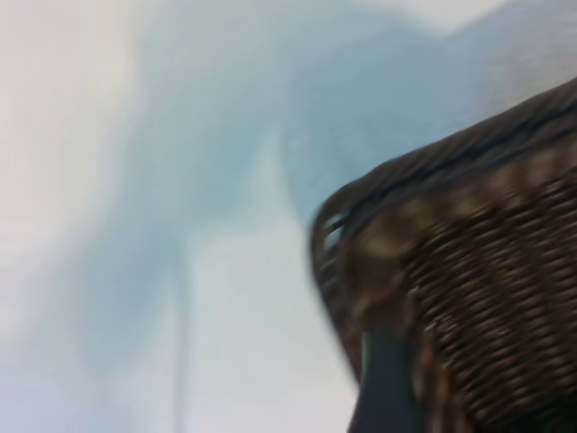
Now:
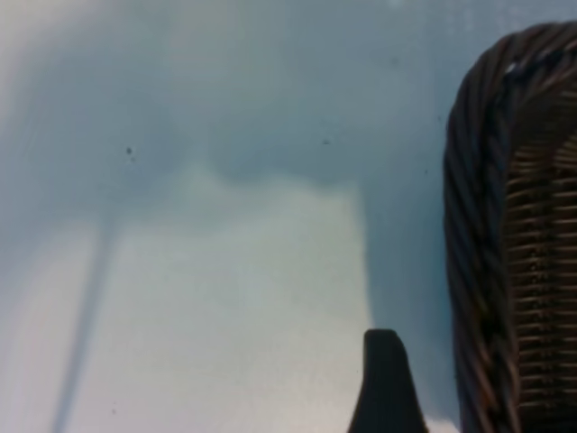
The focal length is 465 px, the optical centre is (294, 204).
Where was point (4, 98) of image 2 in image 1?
[27, 285]
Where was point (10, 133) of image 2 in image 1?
[39, 306]
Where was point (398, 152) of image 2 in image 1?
[302, 223]
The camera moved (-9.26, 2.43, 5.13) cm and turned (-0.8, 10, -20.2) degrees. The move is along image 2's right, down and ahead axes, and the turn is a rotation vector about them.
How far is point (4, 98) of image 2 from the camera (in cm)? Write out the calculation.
In image 1: (27, 285)
Lens distortion: small
Corrected for the turn = (27, 285) rotated by (0.8, -10, 20.2) degrees = (-105, 163)
Parallax in x = -105 - 4 = -109 px
Pixels from centre = -105 - 294 = -399 px
Depth = (focal length * move right - pixels from centre * move ahead) / parallax = (465 * (-9.26) - (-399) * 5.13) / (-109) = (-4305.9 - (-2046.87)) / (-109) = -2259.03 / (-109) = 20.7 cm
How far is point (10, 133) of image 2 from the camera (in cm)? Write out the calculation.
In image 1: (39, 306)
Lens distortion: small
Corrected for the turn = (39, 306) rotated by (0.8, -10, 20.2) degrees = (-99, 190)
Parallax in x = -99 - 10 = -109 px
Pixels from centre = -99 - 294 = -393 px
Depth = (focal length * move right - pixels from centre * move ahead) / parallax = (465 * (-9.26) - (-393) * 5.13) / (-109) = (-4305.9 - (-2016.09)) / (-109) = -2289.81 / (-109) = 21.0 cm
